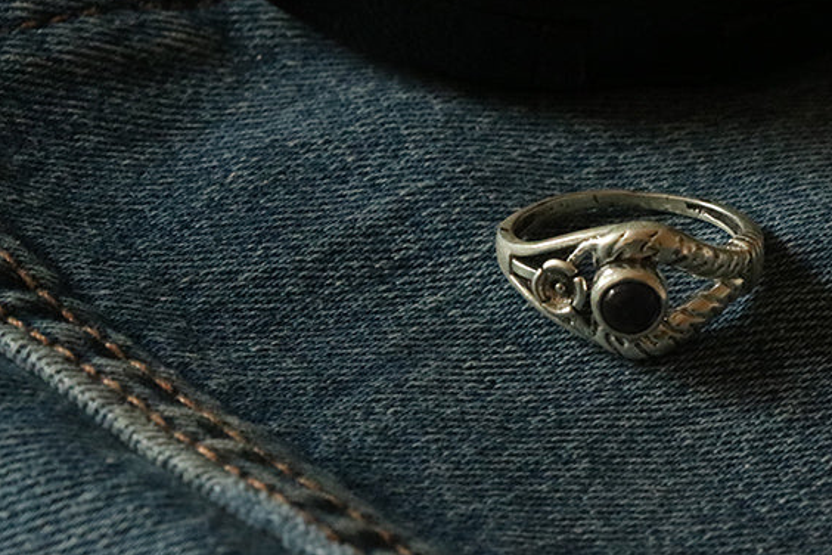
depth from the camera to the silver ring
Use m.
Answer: 0.198 m
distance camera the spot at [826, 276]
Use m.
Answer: 0.204 m
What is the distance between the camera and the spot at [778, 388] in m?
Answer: 0.198 m
